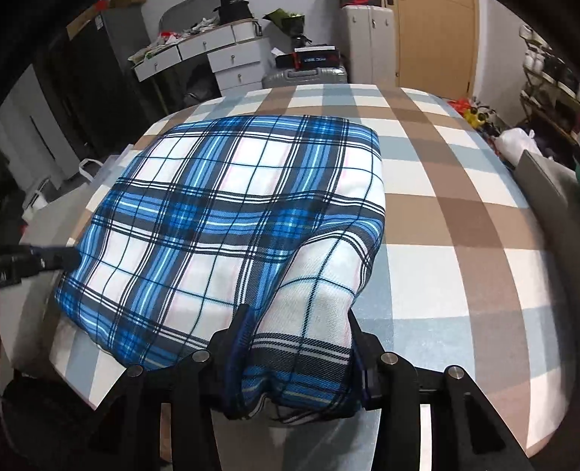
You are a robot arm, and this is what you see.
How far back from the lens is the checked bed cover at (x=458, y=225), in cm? 16.7
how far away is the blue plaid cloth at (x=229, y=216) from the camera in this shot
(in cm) 12.2
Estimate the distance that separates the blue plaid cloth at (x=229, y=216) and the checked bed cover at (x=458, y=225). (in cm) 18.8
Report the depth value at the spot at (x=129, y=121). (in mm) 1427
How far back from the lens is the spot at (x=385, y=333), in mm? 127
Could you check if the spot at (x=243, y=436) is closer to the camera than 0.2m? Yes.
